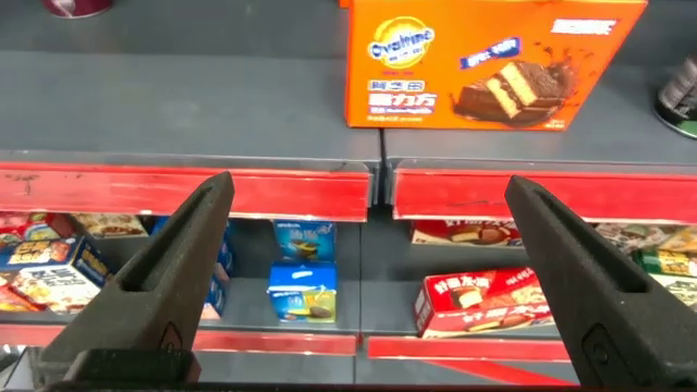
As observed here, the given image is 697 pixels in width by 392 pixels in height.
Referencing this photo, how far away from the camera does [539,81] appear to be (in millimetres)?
253

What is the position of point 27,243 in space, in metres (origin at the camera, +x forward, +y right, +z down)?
(0.505, -0.454, 0.069)

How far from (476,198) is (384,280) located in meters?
0.403

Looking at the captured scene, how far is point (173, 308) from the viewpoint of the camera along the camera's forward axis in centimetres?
7.8

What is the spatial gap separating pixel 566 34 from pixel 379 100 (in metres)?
0.131

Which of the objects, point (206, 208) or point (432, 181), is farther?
point (432, 181)

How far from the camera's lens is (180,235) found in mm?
91

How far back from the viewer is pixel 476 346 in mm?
584

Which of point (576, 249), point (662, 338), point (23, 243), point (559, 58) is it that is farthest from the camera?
point (23, 243)

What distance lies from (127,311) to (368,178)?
22.5cm

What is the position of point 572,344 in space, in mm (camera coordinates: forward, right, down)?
(87, 56, 37)

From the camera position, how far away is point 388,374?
87.1cm

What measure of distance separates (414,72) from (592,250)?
0.199 meters

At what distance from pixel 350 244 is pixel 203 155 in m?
0.443

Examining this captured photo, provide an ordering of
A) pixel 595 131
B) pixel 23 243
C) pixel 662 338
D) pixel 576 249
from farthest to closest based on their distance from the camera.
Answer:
pixel 23 243 → pixel 595 131 → pixel 576 249 → pixel 662 338

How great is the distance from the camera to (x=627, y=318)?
69 mm

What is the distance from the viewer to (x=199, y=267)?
0.303ft

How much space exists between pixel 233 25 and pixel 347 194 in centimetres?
26.3

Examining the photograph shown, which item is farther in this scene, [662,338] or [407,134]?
[407,134]

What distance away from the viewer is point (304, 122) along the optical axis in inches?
12.26

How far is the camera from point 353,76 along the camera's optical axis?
26.5 centimetres

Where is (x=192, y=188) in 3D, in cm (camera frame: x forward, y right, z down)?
(28.3, -12.2, -0.5)
